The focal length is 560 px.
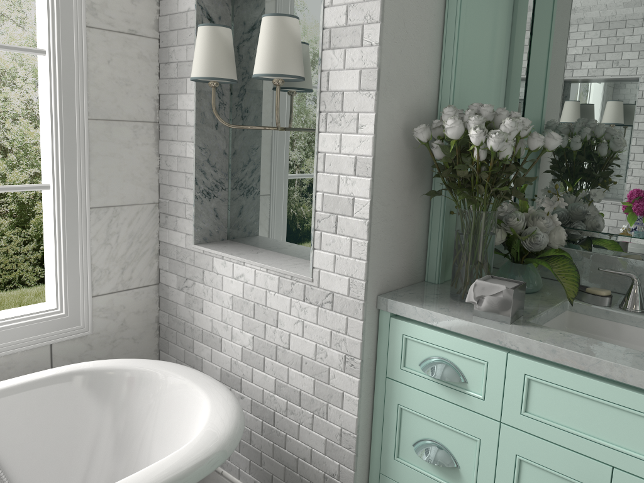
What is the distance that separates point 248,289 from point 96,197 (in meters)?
0.77

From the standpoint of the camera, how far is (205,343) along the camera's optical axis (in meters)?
2.42

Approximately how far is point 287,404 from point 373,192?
90 cm

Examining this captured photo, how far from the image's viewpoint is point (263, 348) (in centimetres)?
216

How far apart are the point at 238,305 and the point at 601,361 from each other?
1.34 meters

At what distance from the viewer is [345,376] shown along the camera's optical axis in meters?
1.89

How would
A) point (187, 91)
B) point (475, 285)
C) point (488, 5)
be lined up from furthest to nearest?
1. point (187, 91)
2. point (488, 5)
3. point (475, 285)

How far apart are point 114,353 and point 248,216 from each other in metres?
0.87

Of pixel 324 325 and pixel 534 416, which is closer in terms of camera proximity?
pixel 534 416

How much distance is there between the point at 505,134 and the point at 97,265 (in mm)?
1741

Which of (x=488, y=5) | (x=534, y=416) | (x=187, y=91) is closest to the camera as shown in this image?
(x=534, y=416)

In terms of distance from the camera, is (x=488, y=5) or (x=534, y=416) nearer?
(x=534, y=416)

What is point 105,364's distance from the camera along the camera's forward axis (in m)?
2.12

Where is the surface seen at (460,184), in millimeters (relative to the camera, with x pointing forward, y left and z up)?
(1797, -447, 108)

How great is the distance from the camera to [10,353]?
85.3 inches

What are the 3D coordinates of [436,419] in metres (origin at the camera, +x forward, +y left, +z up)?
(1.75, -0.36, -0.63)

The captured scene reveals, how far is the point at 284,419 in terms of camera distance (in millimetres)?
2116

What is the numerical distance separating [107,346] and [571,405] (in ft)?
6.25

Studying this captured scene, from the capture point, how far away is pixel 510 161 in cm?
175

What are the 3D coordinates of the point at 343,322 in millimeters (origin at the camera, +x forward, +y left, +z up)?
(1875, -71, -351)

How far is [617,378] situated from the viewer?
1.38m

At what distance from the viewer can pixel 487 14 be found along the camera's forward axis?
2039 millimetres
